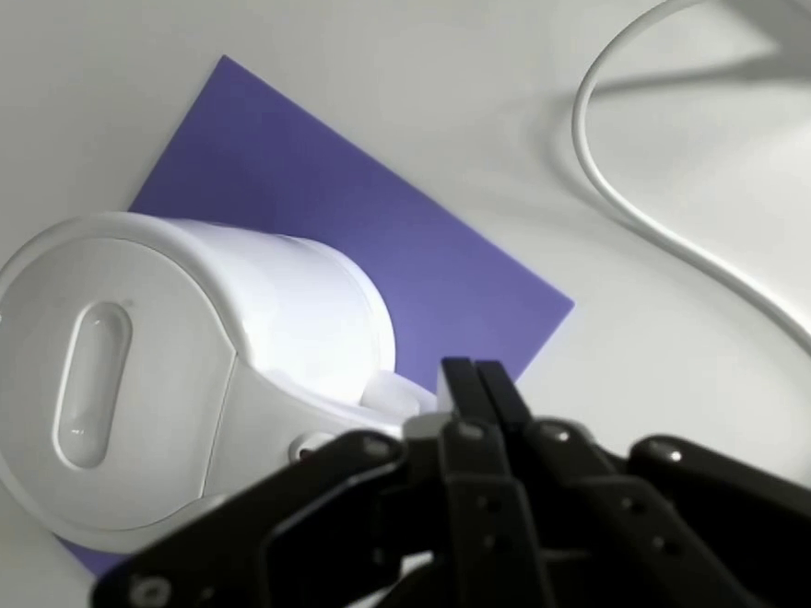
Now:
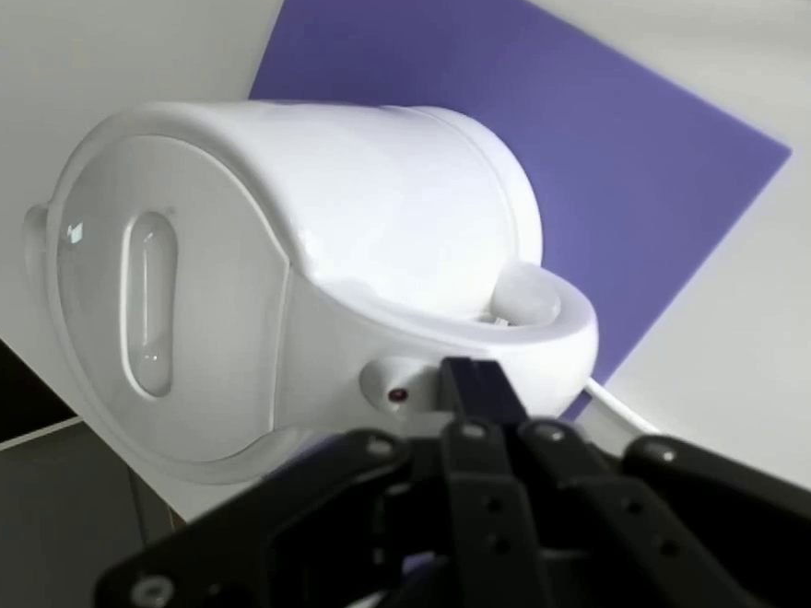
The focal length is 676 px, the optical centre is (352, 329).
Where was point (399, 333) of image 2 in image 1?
[326, 414]
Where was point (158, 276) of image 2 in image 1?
[102, 358]
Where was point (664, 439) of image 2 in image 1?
on the gripper
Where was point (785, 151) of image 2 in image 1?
[570, 303]
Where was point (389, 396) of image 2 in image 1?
hidden
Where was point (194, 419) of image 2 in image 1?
[123, 489]
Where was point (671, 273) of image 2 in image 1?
hidden
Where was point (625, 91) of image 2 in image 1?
[460, 245]
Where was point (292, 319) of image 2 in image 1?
[234, 399]
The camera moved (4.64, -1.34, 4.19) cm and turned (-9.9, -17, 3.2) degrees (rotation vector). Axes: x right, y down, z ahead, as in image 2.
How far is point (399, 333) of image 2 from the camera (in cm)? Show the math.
In image 1: (326, 414)
Lens distortion: small
Without the rotation = (326, 414) rotated by (9.9, 17, -3.2) degrees = (532, 292)
Parallax in x = 532 − 399 = 133 px
Pixels from centre = 532 − 352 = 180 px
Depth = (focal length × move right − pixels from centre × move ahead) / parallax = (676 × 4.64 − 180 × 4.19) / 133 = (3136.64 − 754.2) / 133 = 2382.44 / 133 = 17.9 cm
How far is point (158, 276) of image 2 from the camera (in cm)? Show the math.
In image 1: (102, 358)
Lens distortion: small
Without the rotation = (102, 358) rotated by (9.9, 17, -3.2) degrees = (311, 249)
Parallax in x = 311 − 158 = 153 px
Pixels from centre = 311 − 352 = -41 px
Depth = (focal length × move right − pixels from centre × move ahead) / parallax = (676 × 4.64 − (-41) × 4.19) / 153 = (3136.64 − (-171.79)) / 153 = 3308.43 / 153 = 21.6 cm
